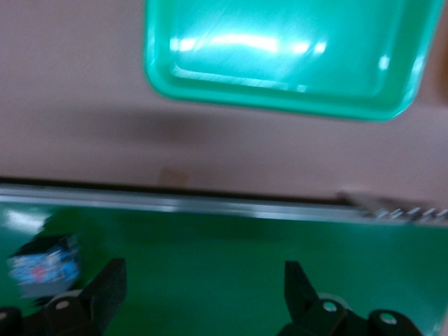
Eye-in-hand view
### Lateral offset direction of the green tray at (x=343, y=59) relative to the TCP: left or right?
right

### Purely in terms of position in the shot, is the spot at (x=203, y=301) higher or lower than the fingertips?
lower

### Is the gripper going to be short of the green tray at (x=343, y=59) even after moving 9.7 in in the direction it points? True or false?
false

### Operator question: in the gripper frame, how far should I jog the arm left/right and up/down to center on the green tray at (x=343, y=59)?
right by 5.0 in, then up by 6.1 in

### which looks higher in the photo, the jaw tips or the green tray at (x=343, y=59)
the green tray at (x=343, y=59)

